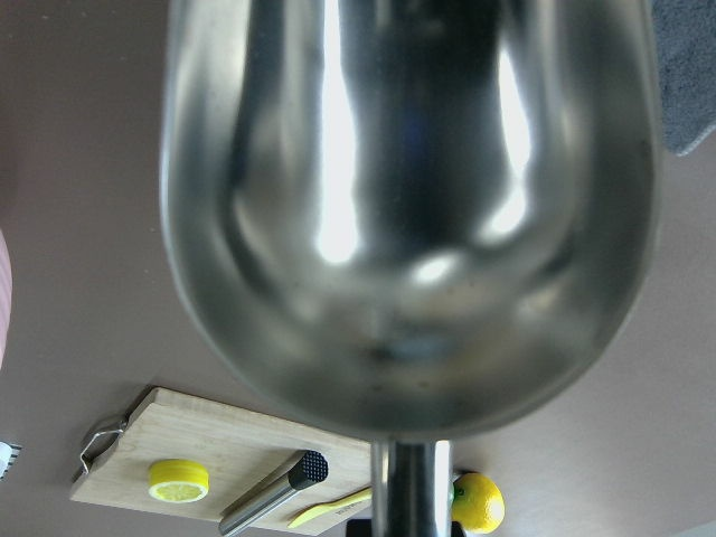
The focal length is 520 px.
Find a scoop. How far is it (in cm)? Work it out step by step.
Location: (408, 187)
Edges: (171, 267), (646, 267)
Size in pixels = 646 - 171 = 475 px
Real size ~ 16.8 cm
Depth = focal length * real size / size in pixels = 520 * 16.8 / 475 = 18.4 cm
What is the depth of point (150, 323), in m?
0.395
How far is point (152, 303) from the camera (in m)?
0.379
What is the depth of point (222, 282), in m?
0.156
